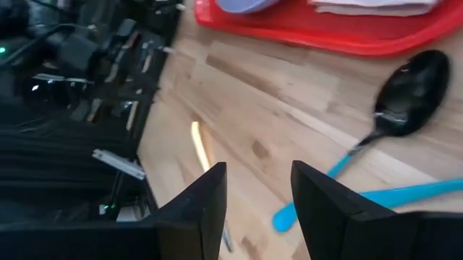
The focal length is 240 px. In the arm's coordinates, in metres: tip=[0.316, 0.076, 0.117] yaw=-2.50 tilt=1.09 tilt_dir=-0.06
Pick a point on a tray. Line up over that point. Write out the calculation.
Tray: pixel (369, 35)
Spot straight below the gripper: (384, 178)
Error right in the image ~ 0.007 m (measured in the arm's xy plane; from this camera angle, the point appears left of the landing spot)
Error up in the image ~ 0.122 m
Image right, in the arm's axes = (cos(yaw), sin(yaw)) = (cos(-2.50), sin(-2.50)) = (-0.801, -0.598)
Image up, in the arm's axes = (-sin(yaw), cos(yaw)) = (0.598, -0.801)
Move = error right * image right + error up * image up = 0.007 * (-0.801, -0.598) + 0.122 * (0.598, -0.801) = (0.067, -0.102) m
Target = tip + move = (0.316, 0.076) + (0.067, -0.102) = (0.383, -0.026) m
Length of the move = sqrt(0.067**2 + (-0.102)**2) = 0.122 m
Lined up before moving (within 0.02 m)? 0.122 >= 0.02, so no
